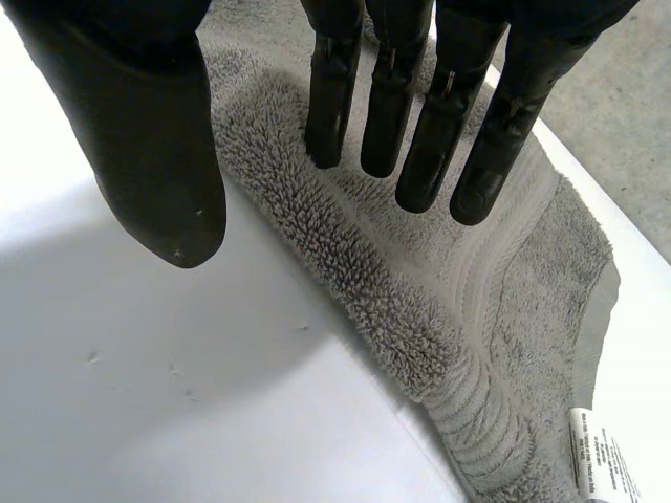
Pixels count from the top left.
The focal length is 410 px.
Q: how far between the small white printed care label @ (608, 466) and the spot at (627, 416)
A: ~9.5 centimeters.
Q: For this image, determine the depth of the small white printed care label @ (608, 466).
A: ~16.3 centimeters.
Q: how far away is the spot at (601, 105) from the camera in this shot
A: ~52.2 centimeters.
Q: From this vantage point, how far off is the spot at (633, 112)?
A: ~50.5 centimeters.
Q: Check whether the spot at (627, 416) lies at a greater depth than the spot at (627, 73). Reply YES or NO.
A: NO.
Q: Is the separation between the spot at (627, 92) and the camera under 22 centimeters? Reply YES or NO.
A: NO.
